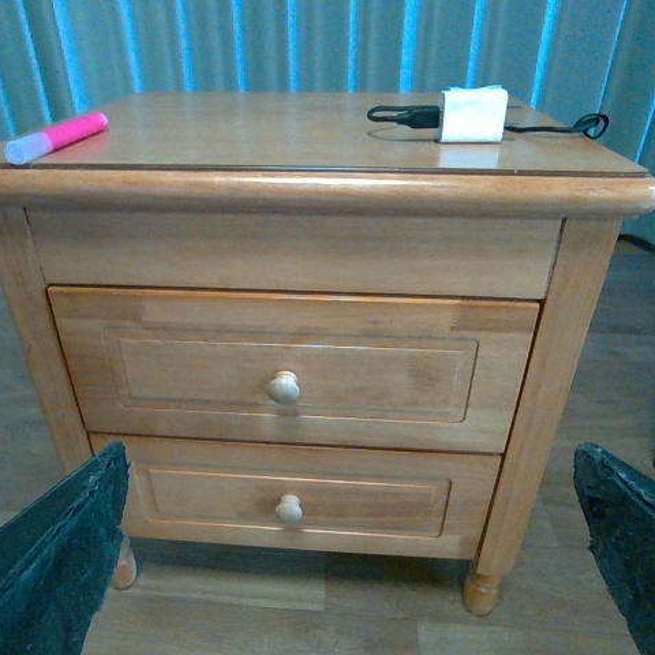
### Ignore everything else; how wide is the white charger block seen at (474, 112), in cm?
Somewhere near 4.8 centimeters.

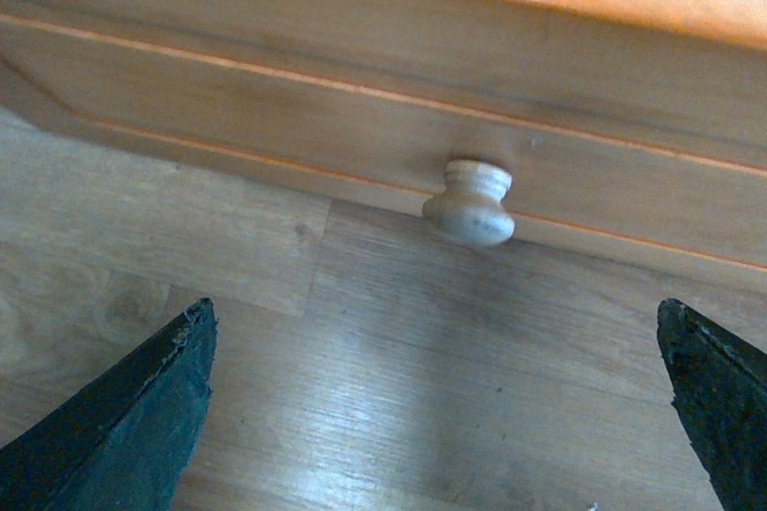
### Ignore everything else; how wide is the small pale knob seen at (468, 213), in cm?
Somewhere near 2.0 centimeters.

